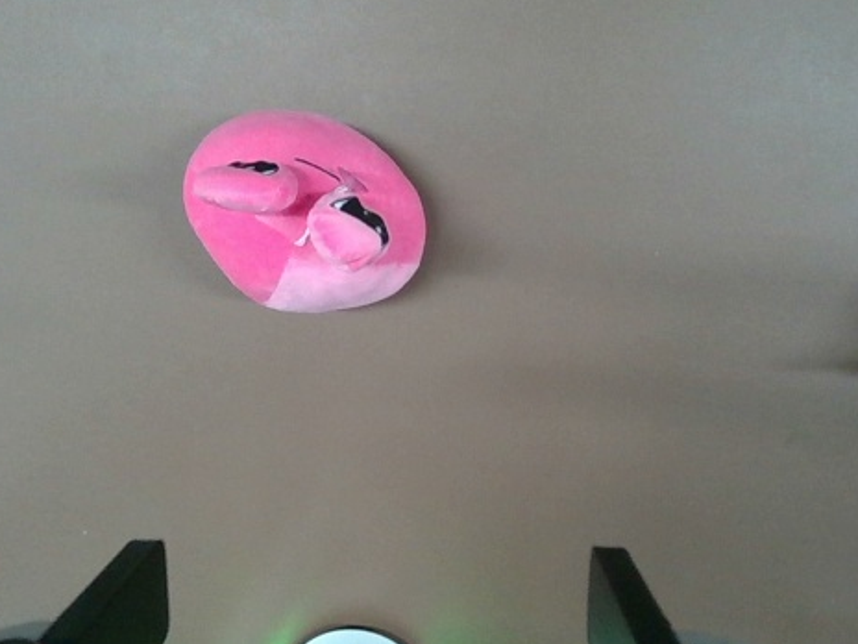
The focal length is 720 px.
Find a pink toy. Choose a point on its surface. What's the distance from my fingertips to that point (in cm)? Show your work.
Where the fingertips would meet: pixel (378, 591), depth ≈ 16.4 cm
Pink toy: pixel (300, 210), depth ≈ 45.9 cm
Forward = object depth − fingertip depth = 45.9 − 16.4 = 29.5 cm
Right of the fingertips ≈ -6.8 cm
Down from the fingertips ≈ -13.3 cm
Total distance = √(forward² + right² + down²) = √(29.5² + (-6.8)² + (-13.3)²) = 33.1 cm
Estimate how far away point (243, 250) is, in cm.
49.0
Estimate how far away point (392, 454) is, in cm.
66.2
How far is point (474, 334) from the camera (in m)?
0.63
